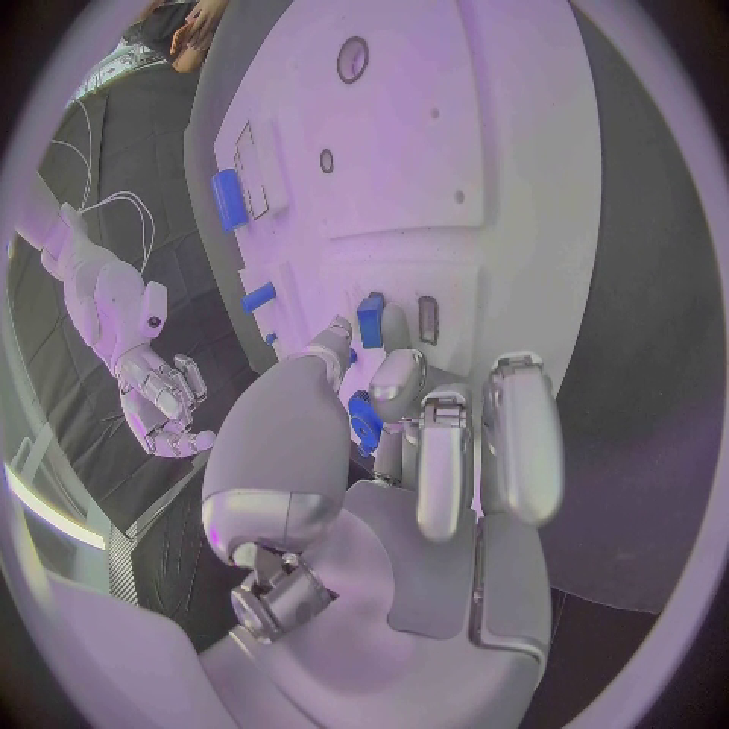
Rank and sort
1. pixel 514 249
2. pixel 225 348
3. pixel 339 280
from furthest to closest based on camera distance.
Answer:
pixel 225 348 > pixel 339 280 > pixel 514 249

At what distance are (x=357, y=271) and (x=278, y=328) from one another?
16.7 centimetres

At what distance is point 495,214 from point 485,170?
16 millimetres

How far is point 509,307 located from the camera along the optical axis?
84 millimetres

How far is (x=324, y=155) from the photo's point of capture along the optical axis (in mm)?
100

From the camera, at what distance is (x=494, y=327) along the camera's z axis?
0.09 metres

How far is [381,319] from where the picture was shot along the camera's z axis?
0.12 meters

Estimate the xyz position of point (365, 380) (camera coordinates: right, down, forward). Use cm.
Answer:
(-0.3, 1.0, 19.9)

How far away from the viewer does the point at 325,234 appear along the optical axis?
131mm

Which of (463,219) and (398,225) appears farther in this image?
(398,225)

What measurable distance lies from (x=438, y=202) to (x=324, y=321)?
0.458ft

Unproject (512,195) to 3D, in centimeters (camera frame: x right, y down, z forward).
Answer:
(6.0, -5.7, 6.0)

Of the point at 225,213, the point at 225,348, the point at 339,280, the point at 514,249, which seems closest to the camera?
the point at 514,249

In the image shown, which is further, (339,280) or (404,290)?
(339,280)

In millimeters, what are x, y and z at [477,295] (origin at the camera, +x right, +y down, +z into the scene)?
(53, -28, 88)

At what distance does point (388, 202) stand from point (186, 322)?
3.668 ft

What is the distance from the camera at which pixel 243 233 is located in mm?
233

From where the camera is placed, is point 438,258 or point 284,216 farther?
point 284,216

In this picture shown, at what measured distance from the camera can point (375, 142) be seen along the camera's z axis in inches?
3.10

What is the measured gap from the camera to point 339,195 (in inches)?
4.25

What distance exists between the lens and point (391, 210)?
0.306 ft

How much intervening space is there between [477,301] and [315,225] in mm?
124

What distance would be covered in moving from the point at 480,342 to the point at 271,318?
0.25 meters
